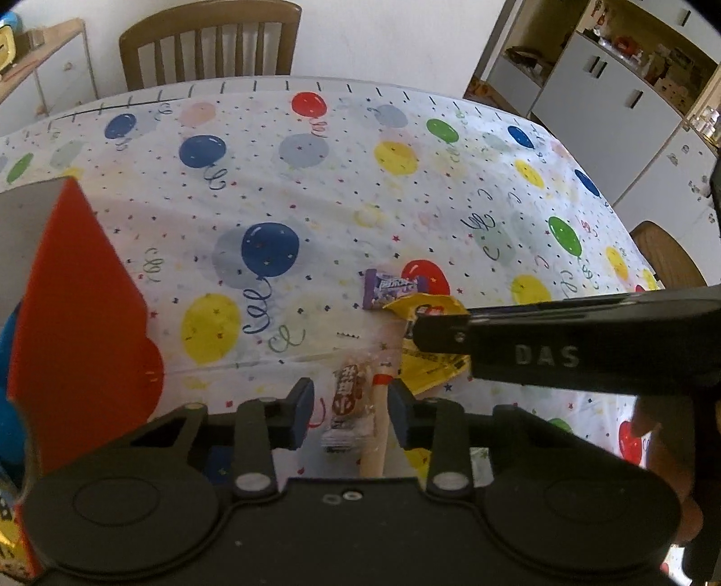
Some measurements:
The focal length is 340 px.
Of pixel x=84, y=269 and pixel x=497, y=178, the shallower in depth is pixel x=84, y=269.
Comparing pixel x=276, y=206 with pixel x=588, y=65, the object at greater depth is pixel x=588, y=65.
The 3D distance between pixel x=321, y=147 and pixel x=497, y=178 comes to 181 millimeters.
